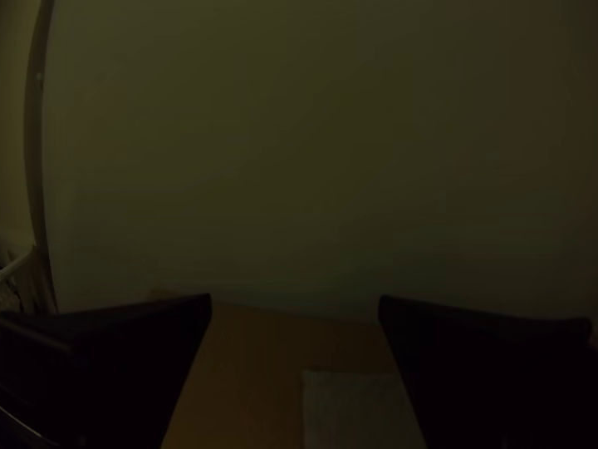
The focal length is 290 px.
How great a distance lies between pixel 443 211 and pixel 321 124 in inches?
10.01

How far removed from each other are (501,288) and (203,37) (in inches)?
29.47

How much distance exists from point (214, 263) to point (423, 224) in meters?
0.370

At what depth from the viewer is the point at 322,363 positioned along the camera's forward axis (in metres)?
0.399

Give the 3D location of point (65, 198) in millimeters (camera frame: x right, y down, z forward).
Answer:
(-487, -57, 450)

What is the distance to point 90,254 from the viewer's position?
1.626ft

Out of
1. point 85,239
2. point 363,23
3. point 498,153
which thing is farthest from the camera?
point 85,239

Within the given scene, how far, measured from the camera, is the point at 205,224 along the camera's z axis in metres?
0.467

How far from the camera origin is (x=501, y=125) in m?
0.387

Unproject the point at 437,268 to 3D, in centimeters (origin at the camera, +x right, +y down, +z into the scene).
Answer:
(26.0, 8.1, 49.2)

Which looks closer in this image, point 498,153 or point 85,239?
point 498,153

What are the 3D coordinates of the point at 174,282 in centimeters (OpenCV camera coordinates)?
(-24.1, 11.1, 51.0)

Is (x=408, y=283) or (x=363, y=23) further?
(x=408, y=283)

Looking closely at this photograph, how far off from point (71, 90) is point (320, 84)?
1.525 feet

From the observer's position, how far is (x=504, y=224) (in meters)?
0.455

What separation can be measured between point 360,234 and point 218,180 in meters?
0.247

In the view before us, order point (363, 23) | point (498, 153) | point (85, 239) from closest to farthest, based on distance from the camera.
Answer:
point (363, 23) < point (498, 153) < point (85, 239)

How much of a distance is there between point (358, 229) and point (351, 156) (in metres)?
0.120

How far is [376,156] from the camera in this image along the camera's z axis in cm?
42.2

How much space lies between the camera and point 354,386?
36.1cm

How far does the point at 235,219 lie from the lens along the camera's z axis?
18.26 inches

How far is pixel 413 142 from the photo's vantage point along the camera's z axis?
1.349 feet

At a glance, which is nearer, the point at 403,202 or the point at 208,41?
the point at 208,41
